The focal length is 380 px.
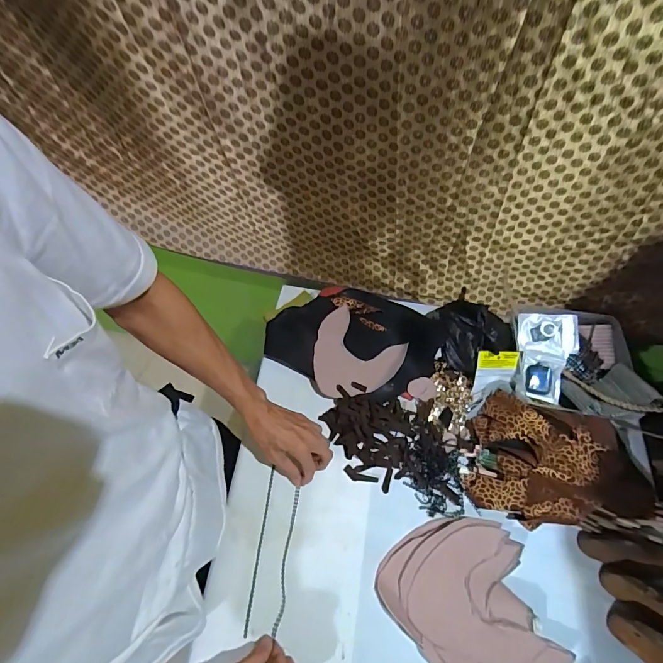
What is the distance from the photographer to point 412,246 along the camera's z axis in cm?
77.8

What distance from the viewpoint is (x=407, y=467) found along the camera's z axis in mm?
632

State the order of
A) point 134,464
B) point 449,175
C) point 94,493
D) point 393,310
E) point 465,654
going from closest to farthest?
point 94,493
point 134,464
point 465,654
point 449,175
point 393,310

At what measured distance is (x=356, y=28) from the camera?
1.534 feet

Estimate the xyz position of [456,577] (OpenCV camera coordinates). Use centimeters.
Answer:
(18.2, 35.7, 55.2)

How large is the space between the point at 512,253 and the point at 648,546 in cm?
51.1

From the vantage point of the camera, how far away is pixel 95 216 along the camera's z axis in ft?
0.98

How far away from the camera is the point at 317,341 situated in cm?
70.5

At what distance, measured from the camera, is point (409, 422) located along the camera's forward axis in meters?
0.67

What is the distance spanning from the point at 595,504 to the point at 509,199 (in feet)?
1.56

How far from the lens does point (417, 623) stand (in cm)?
52.5

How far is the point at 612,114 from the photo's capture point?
0.48 metres

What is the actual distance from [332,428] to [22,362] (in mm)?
506

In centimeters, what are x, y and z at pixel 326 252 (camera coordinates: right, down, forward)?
(-1.2, -17.8, 85.7)

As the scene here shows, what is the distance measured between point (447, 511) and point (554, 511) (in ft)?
0.50

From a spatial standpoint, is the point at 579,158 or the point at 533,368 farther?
the point at 533,368

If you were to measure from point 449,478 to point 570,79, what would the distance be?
578mm

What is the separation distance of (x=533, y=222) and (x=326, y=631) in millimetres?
714

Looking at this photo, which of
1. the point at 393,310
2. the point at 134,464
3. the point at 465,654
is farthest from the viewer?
the point at 393,310

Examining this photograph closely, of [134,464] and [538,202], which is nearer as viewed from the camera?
[134,464]

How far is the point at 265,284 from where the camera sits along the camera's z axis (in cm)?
101.7

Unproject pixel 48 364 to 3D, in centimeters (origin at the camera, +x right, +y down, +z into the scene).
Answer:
(-17.1, 2.0, 23.0)
